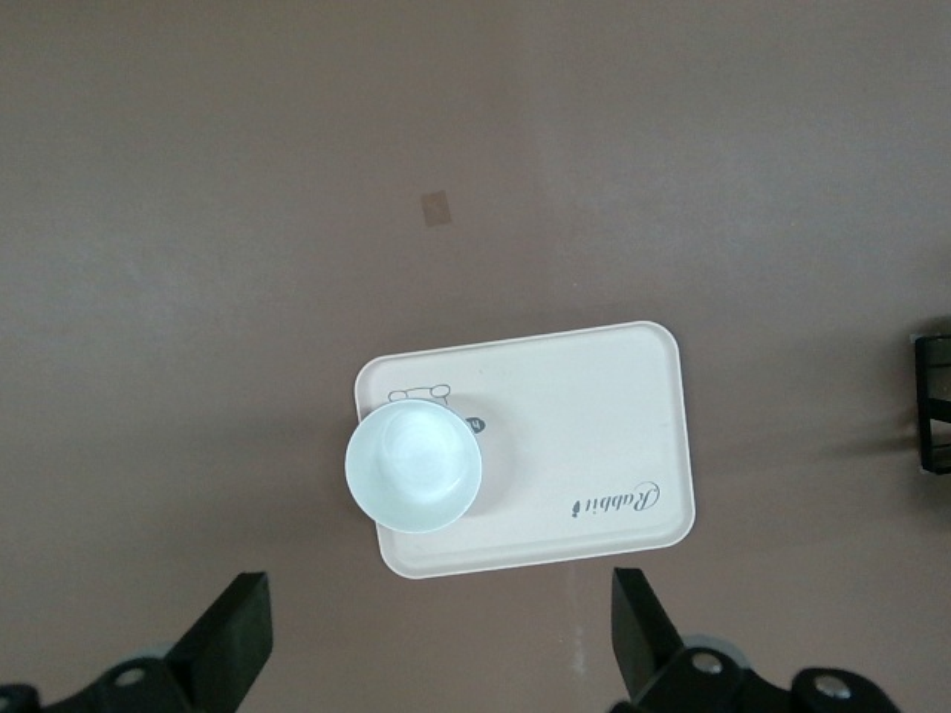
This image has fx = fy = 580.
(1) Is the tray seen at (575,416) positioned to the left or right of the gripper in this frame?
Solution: right
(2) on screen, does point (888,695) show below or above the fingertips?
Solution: below
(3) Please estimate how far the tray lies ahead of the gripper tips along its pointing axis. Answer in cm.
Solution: 38.2
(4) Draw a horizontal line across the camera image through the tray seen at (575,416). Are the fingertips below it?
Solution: yes
